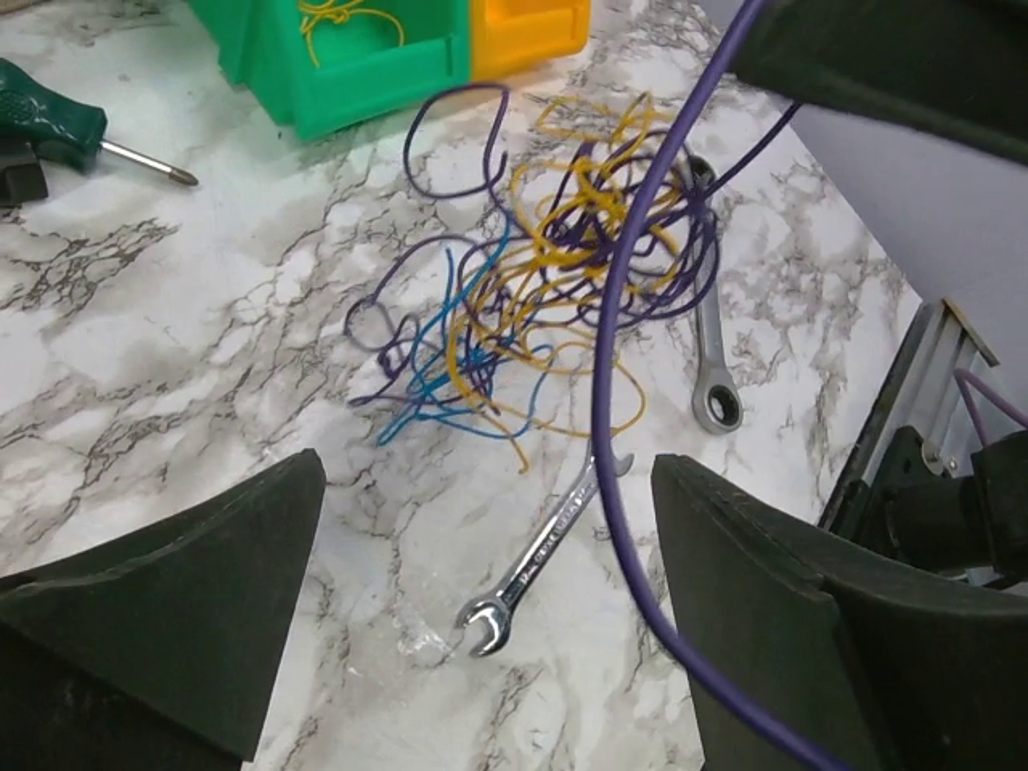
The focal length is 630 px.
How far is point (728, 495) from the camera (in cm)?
11.2
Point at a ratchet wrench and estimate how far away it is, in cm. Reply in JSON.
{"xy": [493, 606], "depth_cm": 29.9}
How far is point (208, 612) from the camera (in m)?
0.091
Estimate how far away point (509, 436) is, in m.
0.338
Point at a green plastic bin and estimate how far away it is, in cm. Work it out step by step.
Position in the image: (370, 76)
Edge pixels: (224, 69), (469, 69)
Size in pixels = 469 - 224 = 245 px
Actual size ≈ 13.2 cm
Depth = focal length × actual size / size in pixels = 630 × 13.2 / 245 = 33.9 cm
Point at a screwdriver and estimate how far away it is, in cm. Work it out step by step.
Position in the image: (61, 129)
Edge pixels: (74, 168), (104, 111)
Size in pixels = √((104 - 74)² + (168 - 111)²) = 64 px
Actual size ≈ 2.7 cm
Depth = focal length × actual size / size in pixels = 630 × 2.7 / 64 = 26.6 cm
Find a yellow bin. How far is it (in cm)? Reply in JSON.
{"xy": [516, 32], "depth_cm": 38.3}
